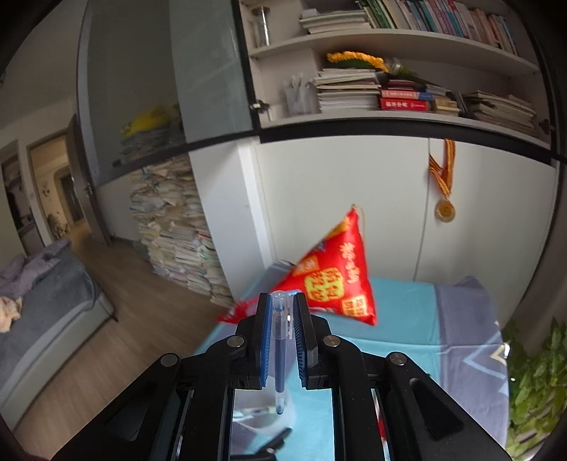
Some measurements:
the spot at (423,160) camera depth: 46 centimetres
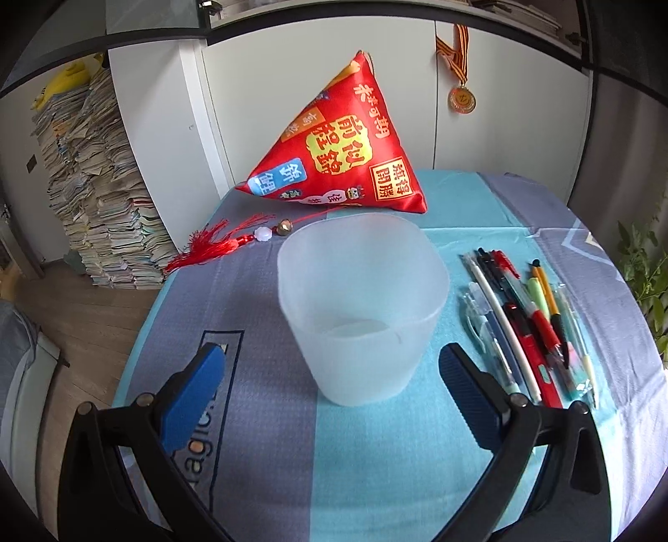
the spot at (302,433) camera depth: 14 centimetres
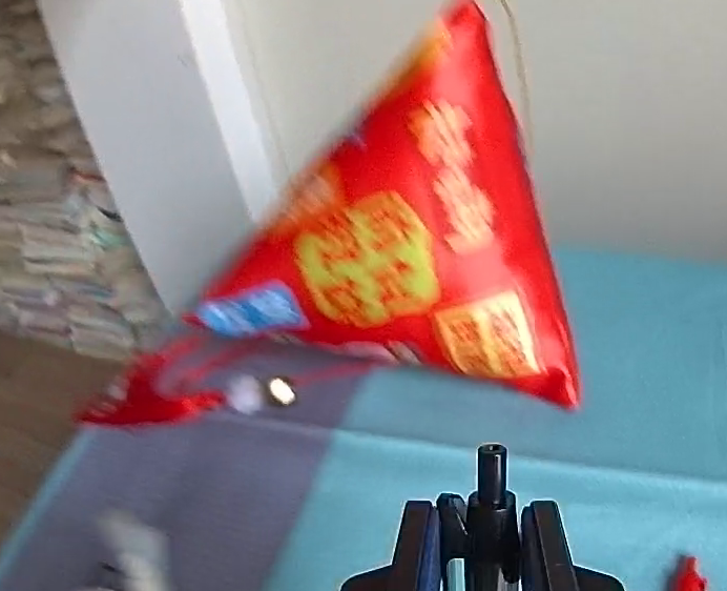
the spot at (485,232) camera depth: 30 centimetres
